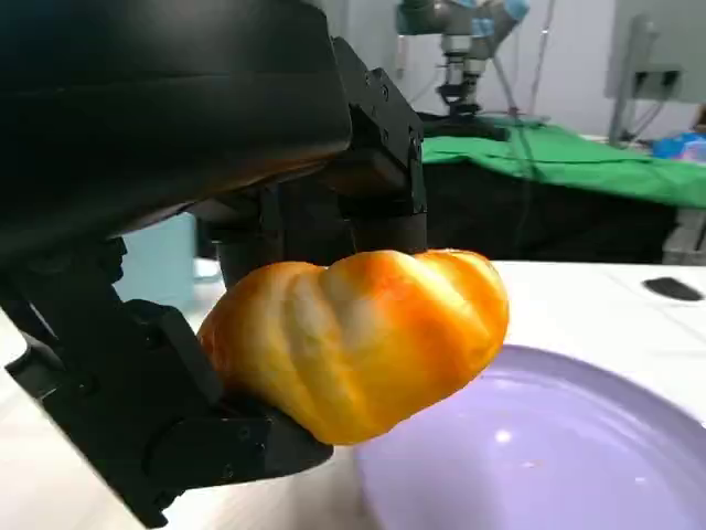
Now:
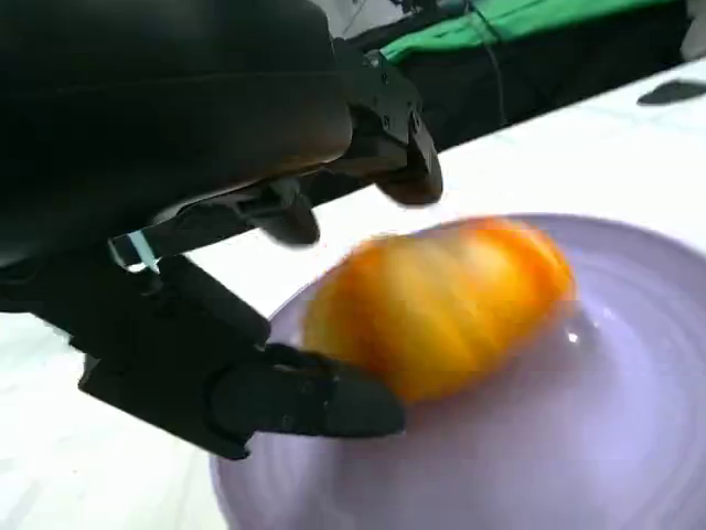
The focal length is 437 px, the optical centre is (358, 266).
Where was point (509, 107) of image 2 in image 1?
[523, 236]
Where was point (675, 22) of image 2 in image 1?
[663, 224]
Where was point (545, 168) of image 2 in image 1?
[571, 315]
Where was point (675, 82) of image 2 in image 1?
[669, 279]
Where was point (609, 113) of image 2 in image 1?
[619, 284]
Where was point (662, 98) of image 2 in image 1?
[660, 290]
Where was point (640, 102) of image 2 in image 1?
[642, 285]
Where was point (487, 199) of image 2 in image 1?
[524, 325]
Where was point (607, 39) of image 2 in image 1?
[614, 214]
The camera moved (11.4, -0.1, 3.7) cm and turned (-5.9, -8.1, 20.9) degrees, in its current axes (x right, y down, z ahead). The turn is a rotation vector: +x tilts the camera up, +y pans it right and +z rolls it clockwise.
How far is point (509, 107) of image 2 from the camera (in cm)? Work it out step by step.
Match in image 1: (523, 236)
Lens distortion: small
Without the rotation = (523, 236) rotated by (5.9, 8.1, -20.9) degrees = (568, 114)
Disparity in x = 568 − 509 = 59 px
Pixels from centre = 568 − 358 = 210 px
Depth = (focal length × move right − pixels from centre × move ahead) / disparity = (437 × 11.4 − 210 × 3.7) / 59 = (4981.8 − 777) / 59 = 4204.8 / 59 = 71.3 cm
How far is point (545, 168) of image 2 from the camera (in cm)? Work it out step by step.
Match in image 1: (571, 315)
Lens distortion: small
Without the rotation = (571, 315) rotated by (5.9, 8.1, -20.9) degrees = (649, 175)
Disparity in x = 649 − 545 = 104 px
Pixels from centre = 649 − 358 = 291 px
Depth = (focal length × move right − pixels from centre × move ahead) / disparity = (437 × 11.4 − 291 × 3.7) / 104 = (4981.8 − 1076.7) / 104 = 3905.1 / 104 = 37.5 cm
